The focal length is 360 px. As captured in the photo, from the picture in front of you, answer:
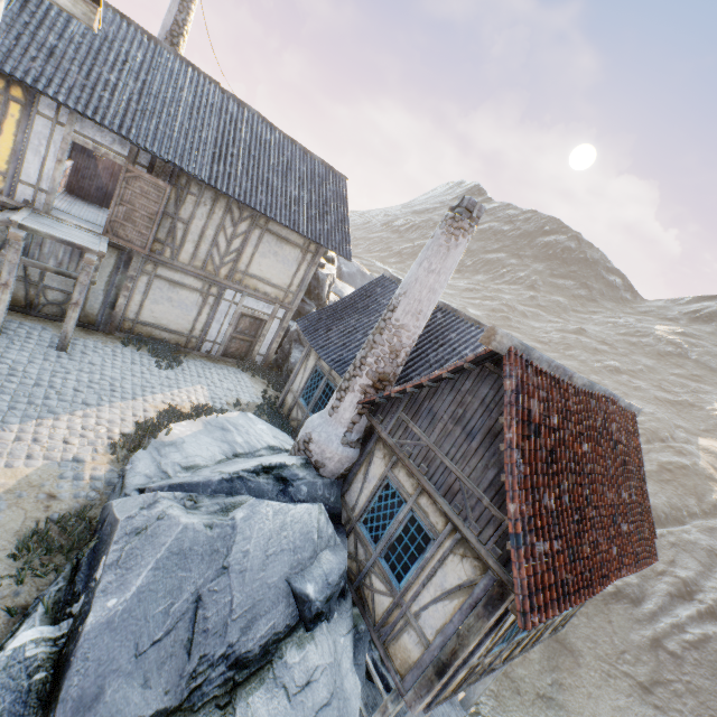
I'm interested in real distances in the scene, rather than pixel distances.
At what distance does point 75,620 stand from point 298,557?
10.3 ft

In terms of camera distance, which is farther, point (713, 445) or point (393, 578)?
point (713, 445)

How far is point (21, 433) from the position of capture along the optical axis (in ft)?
23.1

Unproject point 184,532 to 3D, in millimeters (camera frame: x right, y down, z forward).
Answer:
(-2504, 2504, 5152)

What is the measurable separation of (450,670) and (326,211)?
559 inches

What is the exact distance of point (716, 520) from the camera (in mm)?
31047

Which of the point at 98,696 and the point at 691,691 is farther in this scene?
the point at 691,691

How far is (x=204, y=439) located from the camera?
8.97 m

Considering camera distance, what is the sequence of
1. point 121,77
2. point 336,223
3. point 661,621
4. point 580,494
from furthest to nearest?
point 661,621 → point 336,223 → point 121,77 → point 580,494

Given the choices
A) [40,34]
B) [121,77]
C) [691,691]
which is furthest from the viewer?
[691,691]

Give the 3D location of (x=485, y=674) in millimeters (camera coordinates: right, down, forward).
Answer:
(2526, 6287, 7121)

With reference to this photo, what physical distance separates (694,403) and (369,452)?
2486 inches

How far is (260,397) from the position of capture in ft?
43.3

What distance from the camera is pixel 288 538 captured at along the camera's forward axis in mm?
6367

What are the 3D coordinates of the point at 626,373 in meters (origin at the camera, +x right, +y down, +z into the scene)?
(41.16, 2.32, 55.00)

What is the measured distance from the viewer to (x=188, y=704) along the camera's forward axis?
4.52 m

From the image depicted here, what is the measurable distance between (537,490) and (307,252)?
37.5 feet

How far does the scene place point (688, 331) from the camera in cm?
7419

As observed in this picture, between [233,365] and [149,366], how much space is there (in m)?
3.47

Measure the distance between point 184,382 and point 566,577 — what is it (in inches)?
433

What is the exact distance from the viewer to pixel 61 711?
146 inches

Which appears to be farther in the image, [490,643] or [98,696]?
[490,643]

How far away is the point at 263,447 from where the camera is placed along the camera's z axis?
384 inches
